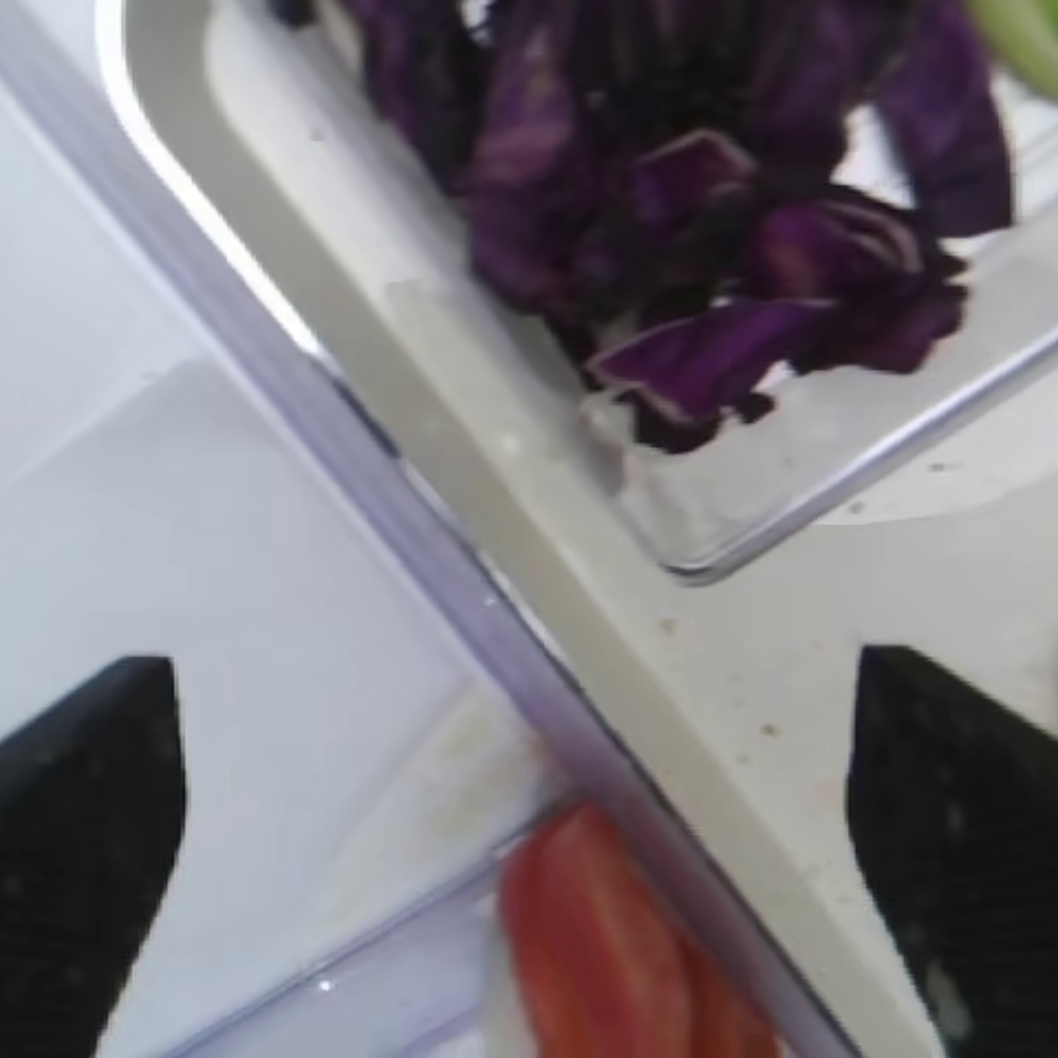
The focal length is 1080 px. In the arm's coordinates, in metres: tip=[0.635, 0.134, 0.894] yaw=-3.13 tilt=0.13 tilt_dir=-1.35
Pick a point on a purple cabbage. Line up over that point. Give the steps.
Purple cabbage: at (688, 201)
Going straight down, the gripper lands at: (524, 489)
Offset right in the image: about 0.028 m
Offset up in the image: about 0.057 m
Image right, in the arm's axes = (cos(yaw), sin(yaw)) = (cos(-3.13), sin(-3.13)) = (-1.000, -0.012)
Image up, in the arm's axes = (-sin(yaw), cos(yaw)) = (0.012, -1.000)
Move = offset right * image right + offset up * image up = 0.028 * (-1.000, -0.012) + 0.057 * (0.012, -1.000) = (-0.027, -0.057) m
Goal = tip + move = (0.635, 0.134) + (-0.027, -0.057) = (0.608, 0.077) m
Distance to move = sqrt((-0.027)^2 + (-0.057)^2) = 0.063 m
Lined up to begin with (within 0.02 m)? 0.063 >= 0.02, so no
